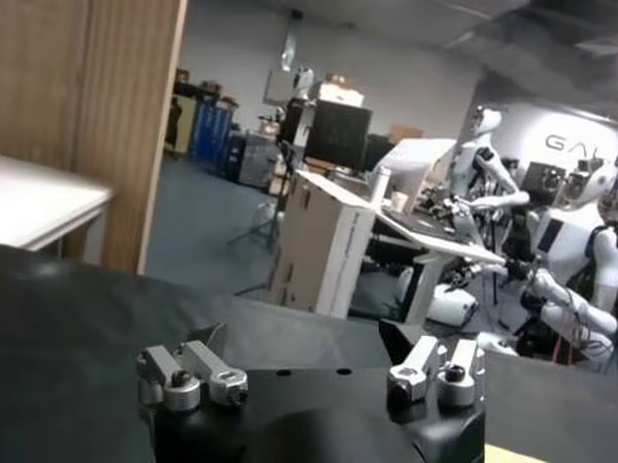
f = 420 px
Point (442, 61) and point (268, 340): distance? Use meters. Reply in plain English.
Point (442, 61) and point (268, 340) are 6.22m apart.
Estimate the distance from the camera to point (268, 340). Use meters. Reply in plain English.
Judging by eye, point (268, 340) is 0.54m from the camera.
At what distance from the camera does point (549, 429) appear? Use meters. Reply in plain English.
The range from the camera to point (549, 429) is 0.54m.
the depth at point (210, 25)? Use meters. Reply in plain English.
The camera is separated from point (210, 25) by 5.88m.
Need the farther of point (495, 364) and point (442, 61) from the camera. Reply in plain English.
Given point (495, 364) and point (442, 61), the farther one from the lens is point (442, 61).
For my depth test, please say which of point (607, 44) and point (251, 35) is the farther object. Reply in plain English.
Measured from the camera, the farther of point (607, 44) and point (251, 35) is point (251, 35).
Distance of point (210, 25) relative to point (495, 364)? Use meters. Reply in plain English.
Point (495, 364) and point (210, 25) are 6.33m apart.
